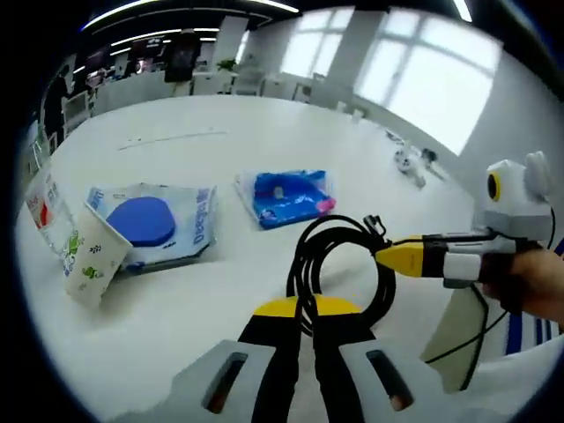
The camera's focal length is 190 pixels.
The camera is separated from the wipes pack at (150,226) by 6.4 inches.
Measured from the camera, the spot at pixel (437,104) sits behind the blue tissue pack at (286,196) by 43.4 inches.
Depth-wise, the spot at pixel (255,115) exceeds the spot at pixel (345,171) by 5.7 inches.
